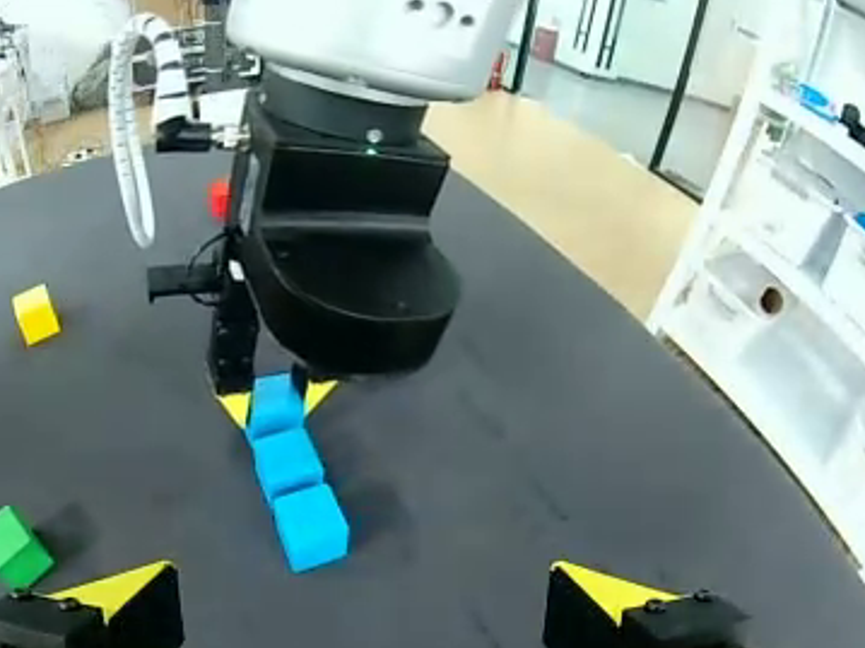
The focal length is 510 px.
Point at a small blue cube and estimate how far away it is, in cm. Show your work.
Position in the image: (309, 519)
Edge pixels: (279, 538), (343, 516)
Apparent size = √((343 - 279)² + (538 - 516)²) = 68 px
Physical size ≈ 3.2 cm
Depth = focal length × physical size / apparent size = 510 × 3.2 / 68 = 24.0 cm
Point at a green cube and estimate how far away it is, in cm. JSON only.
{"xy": [10, 548], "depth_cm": 20.1}
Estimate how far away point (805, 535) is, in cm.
28.2
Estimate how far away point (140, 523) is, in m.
0.25
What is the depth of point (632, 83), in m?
2.85
